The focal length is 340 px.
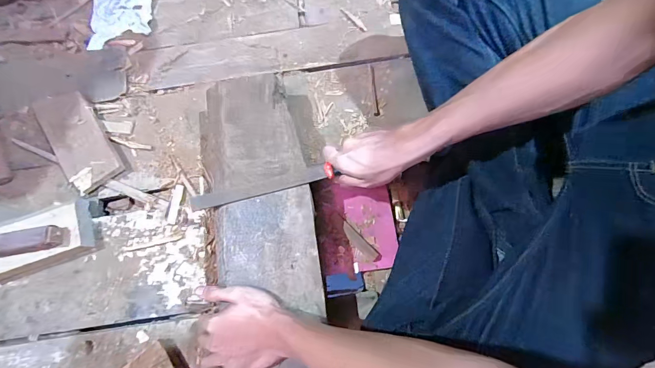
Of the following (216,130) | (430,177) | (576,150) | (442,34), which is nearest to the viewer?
(576,150)

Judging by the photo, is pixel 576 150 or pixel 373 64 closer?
pixel 576 150

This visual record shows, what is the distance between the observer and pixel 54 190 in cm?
60.4

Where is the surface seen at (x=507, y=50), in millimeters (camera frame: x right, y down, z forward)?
(225, -168, 427)

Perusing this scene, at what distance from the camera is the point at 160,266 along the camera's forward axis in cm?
55.7

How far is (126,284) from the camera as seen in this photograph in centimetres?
55.2

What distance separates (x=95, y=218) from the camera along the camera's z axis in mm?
583

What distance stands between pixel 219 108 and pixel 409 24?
1.004 ft

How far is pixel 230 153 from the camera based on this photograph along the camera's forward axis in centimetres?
51.4

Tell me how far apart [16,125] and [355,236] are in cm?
64.4

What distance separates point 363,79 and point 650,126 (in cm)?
40.6

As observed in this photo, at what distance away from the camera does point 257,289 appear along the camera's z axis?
17.50 inches

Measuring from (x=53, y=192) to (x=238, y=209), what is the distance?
0.376m

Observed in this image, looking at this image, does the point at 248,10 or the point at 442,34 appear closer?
the point at 442,34

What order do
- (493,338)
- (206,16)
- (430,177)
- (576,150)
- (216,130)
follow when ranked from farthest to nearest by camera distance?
1. (206,16)
2. (430,177)
3. (216,130)
4. (576,150)
5. (493,338)

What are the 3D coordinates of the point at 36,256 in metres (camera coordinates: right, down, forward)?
(-0.458, 0.115, 0.538)

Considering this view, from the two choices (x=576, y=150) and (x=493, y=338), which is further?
(x=576, y=150)

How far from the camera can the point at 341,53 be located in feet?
2.098

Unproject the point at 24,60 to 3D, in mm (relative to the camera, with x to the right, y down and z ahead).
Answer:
(-596, -243, 671)

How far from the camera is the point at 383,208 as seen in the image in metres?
0.578

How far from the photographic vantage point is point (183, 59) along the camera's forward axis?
2.130 ft

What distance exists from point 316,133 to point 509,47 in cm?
31.4

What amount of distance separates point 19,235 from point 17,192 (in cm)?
12.8
